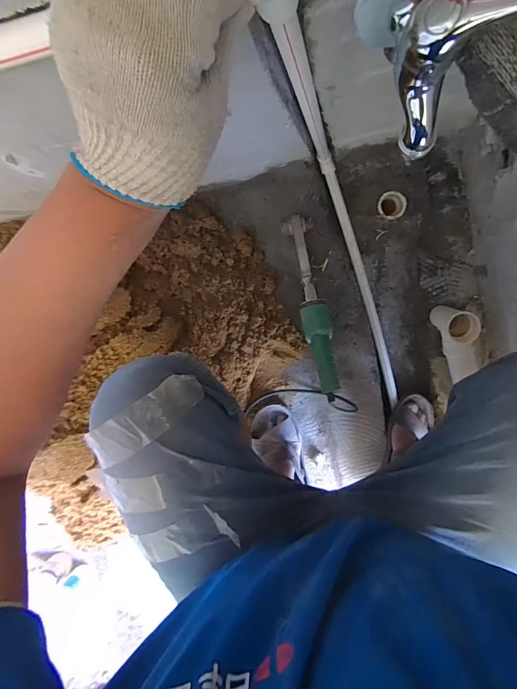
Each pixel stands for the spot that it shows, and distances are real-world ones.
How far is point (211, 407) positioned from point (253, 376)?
0.329 meters

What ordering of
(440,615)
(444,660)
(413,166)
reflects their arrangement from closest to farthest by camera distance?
(444,660), (440,615), (413,166)

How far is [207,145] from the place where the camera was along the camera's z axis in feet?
0.622

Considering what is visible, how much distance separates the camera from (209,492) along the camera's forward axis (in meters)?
0.400

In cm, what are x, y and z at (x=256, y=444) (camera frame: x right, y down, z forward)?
(0.4, 20.8, 76.4)

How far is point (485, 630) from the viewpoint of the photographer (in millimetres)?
190

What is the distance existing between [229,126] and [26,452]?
1.741 ft

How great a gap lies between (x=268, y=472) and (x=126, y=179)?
38.3 centimetres

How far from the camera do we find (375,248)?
0.679 m

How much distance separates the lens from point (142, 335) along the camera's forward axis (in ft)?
1.923

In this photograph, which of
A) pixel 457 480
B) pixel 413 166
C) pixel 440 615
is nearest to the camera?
pixel 440 615

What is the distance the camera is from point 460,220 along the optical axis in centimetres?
59.1

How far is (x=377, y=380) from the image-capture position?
71.4 cm

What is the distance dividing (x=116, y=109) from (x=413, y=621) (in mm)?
314

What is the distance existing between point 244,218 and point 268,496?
50.6cm

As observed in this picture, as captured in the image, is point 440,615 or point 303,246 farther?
point 303,246

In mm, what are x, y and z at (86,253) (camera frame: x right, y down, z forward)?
(-96, -54, 203)

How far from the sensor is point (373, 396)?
2.339ft

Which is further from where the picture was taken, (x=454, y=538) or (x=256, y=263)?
(x=256, y=263)

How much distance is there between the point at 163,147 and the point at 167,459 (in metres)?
0.301

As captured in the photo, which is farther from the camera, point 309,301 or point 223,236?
point 223,236

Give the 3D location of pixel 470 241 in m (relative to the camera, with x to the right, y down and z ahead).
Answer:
(0.413, -0.202, 0.589)

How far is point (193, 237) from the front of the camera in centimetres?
64.5
